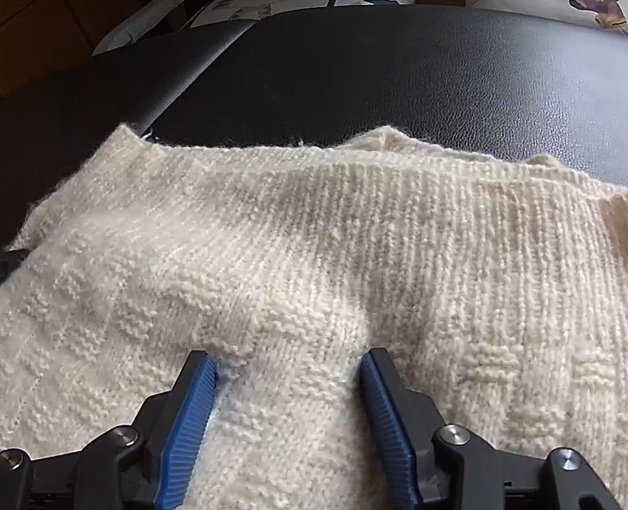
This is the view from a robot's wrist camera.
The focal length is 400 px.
Question: How much distance separates the camera from the spot at column 9, row 136? Use a full sentence.
Answer: Relative to the camera, the spot at column 9, row 136 sits at a depth of 17.6 inches.

Question: Please report the distance between the lens and the spot at column 154, row 65. Use a full sentence.
Answer: The camera is separated from the spot at column 154, row 65 by 16.0 inches.

Question: how much deeper in the frame is the spot at column 303, row 52 than the spot at column 86, row 426
Use a full sentence.
Answer: Seen from the camera, the spot at column 303, row 52 lies further off than the spot at column 86, row 426 by about 8.5 inches.

Question: Can you measure the spot at column 154, row 65 to the spot at column 86, row 426? Use a full sentence.
Answer: A string stretched from the spot at column 154, row 65 to the spot at column 86, row 426 would measure 16.9 inches.

